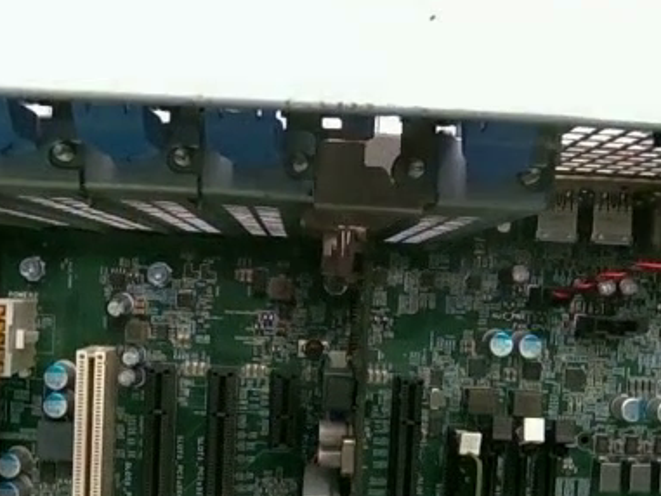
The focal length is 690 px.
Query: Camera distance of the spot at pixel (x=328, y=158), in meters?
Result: 0.122 meters
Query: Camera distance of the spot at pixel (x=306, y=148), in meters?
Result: 0.121 meters
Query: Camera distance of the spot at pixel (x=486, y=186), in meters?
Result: 0.121 meters
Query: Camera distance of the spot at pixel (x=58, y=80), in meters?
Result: 0.079 meters
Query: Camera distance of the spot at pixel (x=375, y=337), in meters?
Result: 0.227 meters
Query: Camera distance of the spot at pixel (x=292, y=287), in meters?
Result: 0.227 meters
